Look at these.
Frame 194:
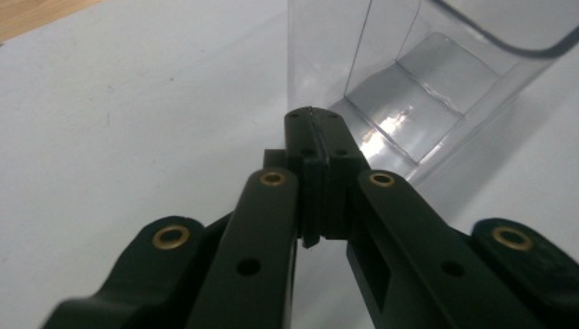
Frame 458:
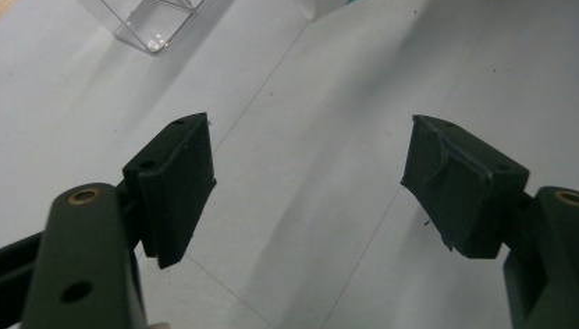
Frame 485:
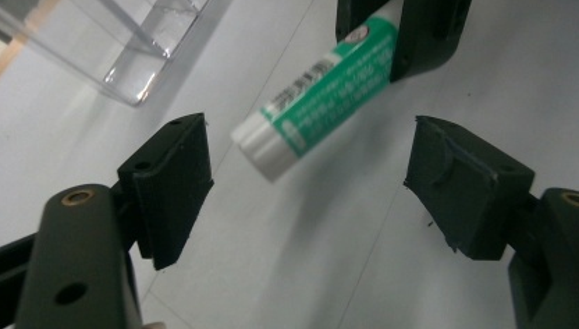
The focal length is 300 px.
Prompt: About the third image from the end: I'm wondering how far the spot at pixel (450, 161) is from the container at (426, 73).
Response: I get 6 centimetres.

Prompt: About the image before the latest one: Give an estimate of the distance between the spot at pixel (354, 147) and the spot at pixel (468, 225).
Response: Best guess: 7 centimetres.

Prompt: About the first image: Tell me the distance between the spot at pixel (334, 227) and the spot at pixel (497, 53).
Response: I get 18 centimetres.

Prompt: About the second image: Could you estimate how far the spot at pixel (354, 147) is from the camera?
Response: Roughly 14 centimetres from the viewpoint.

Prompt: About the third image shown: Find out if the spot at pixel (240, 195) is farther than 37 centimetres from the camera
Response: no

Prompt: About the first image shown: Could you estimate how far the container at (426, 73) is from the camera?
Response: That's 18 centimetres.

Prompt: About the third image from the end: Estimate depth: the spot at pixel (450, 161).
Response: About 15 centimetres.

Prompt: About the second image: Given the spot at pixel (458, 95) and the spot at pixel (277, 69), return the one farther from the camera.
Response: The farther one is the spot at pixel (277, 69).

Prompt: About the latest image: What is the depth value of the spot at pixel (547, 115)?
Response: The camera is 12 centimetres from the spot at pixel (547, 115).

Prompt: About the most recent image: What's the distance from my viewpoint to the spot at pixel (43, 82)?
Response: About 27 centimetres from the camera.

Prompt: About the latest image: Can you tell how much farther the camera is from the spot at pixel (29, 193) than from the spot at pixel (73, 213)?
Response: Roughly 15 centimetres.

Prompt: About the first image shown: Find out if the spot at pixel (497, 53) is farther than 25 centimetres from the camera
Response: no

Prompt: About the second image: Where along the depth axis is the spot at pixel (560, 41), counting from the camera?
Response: Roughly 14 centimetres.

